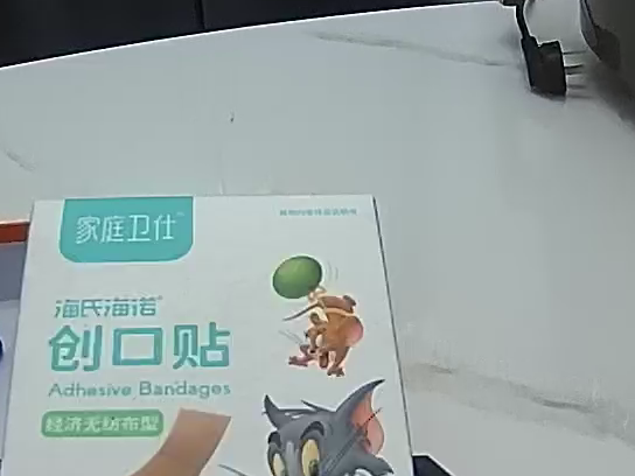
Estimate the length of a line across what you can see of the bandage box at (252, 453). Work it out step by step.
Actual span ≈ 6.2 cm
Edges: (2, 455), (411, 452)
Span in the image = √((411 − 2)² + (455 − 452)²) = 409 px
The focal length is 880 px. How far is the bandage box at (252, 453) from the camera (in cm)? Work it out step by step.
Depth = focal length × actual span ÷ span in the image = 880 × 6.2 ÷ 409 = 13.3 cm
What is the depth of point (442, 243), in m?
0.454
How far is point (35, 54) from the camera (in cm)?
145.6
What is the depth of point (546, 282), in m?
0.422
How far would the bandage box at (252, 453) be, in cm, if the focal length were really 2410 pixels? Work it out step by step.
Depth = focal length × actual span ÷ span in the image = 2410 × 6.2 ÷ 409 = 36.5 cm
